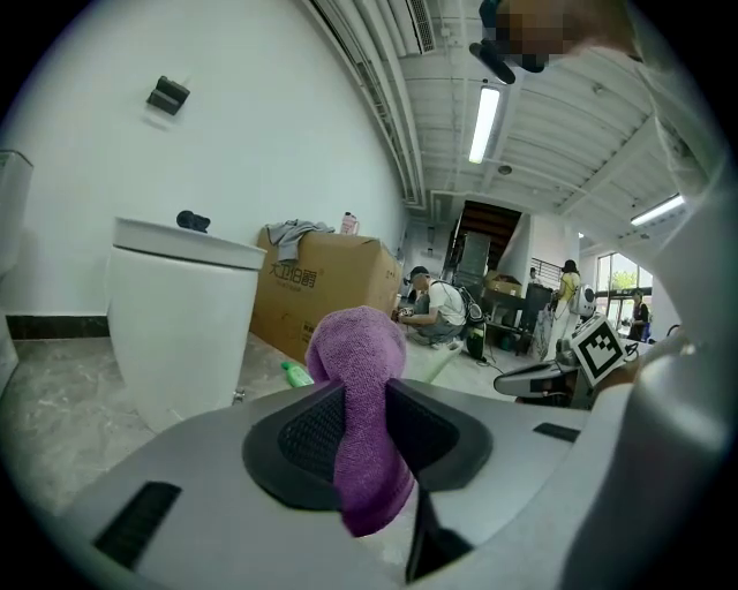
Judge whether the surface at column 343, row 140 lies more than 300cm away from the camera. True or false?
False.
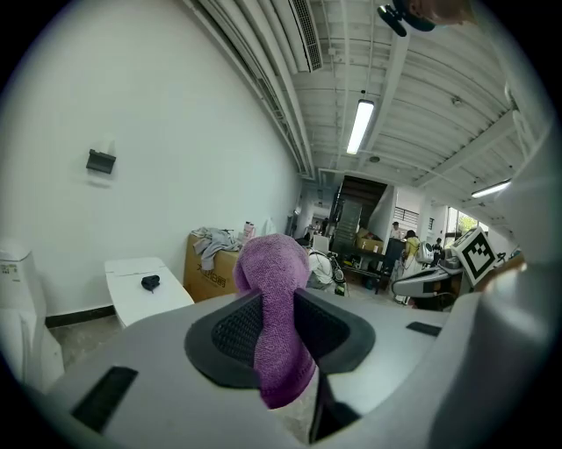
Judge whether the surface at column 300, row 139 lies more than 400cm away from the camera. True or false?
False.
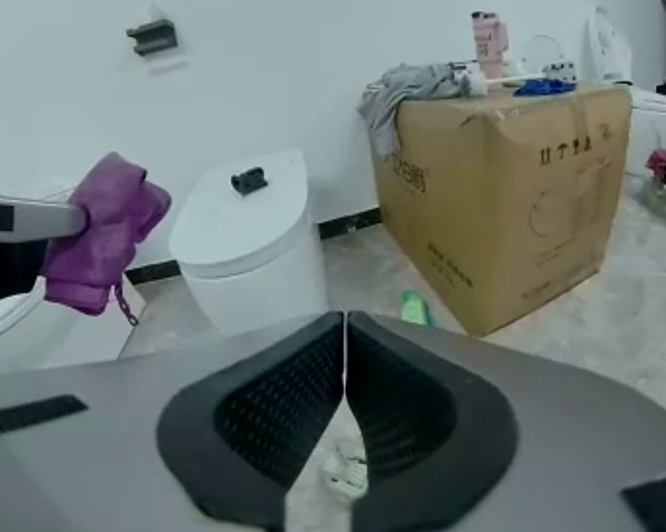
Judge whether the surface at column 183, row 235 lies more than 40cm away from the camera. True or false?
True.
